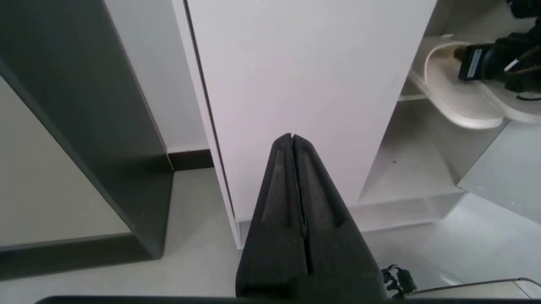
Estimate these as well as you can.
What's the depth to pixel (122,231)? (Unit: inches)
Approx. 19.7in
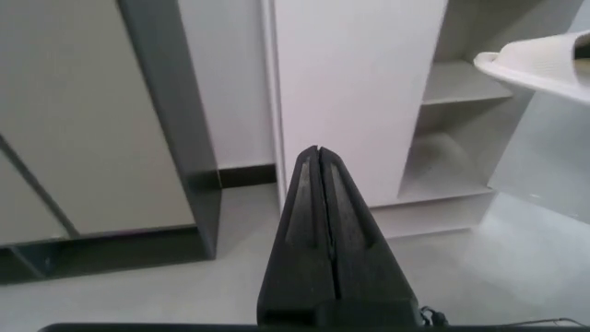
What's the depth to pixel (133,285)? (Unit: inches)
Approx. 25.8in
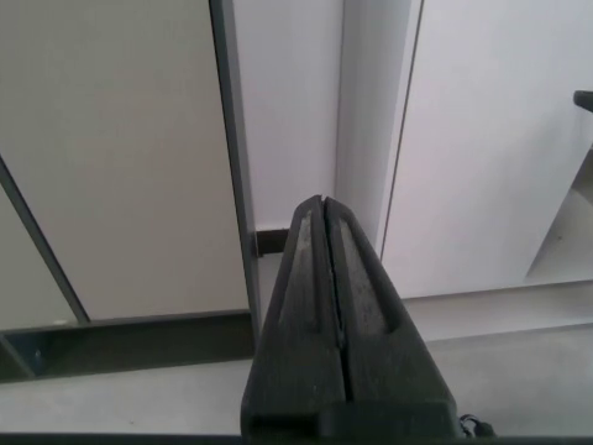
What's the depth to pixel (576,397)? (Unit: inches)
Approx. 25.4in
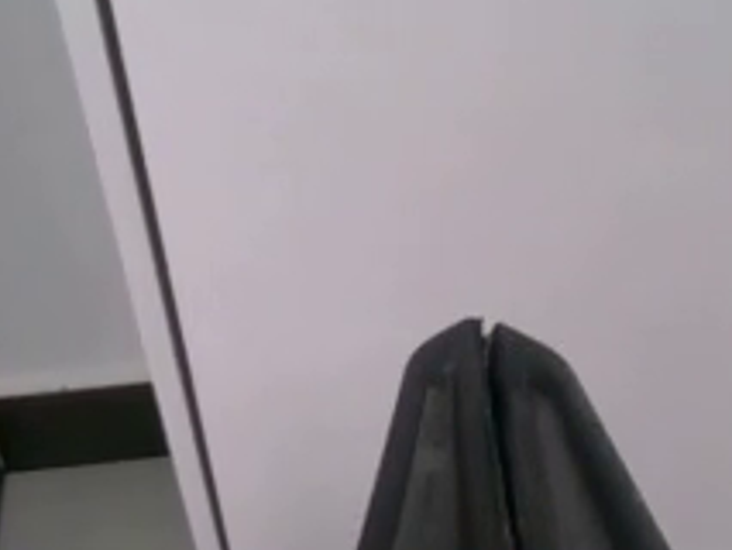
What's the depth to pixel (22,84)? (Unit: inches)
Approx. 23.8in
